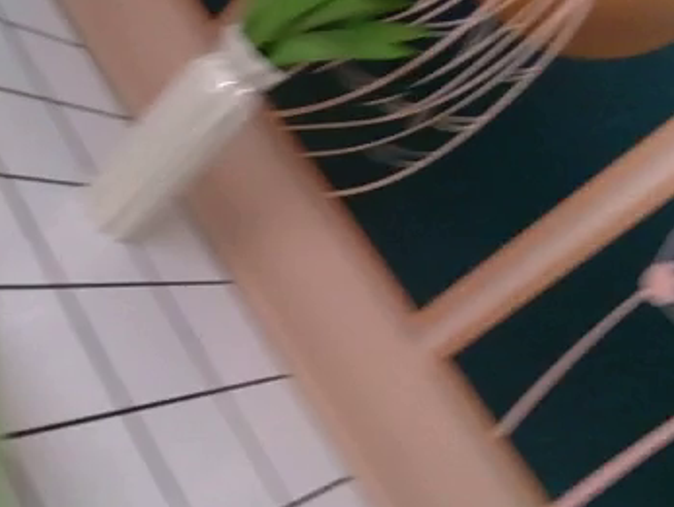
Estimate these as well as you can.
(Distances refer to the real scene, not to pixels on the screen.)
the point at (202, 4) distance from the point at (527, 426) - 0.495 m
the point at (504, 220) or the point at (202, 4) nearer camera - the point at (504, 220)
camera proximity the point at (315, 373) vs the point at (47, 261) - the point at (47, 261)
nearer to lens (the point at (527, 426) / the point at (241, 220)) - the point at (527, 426)
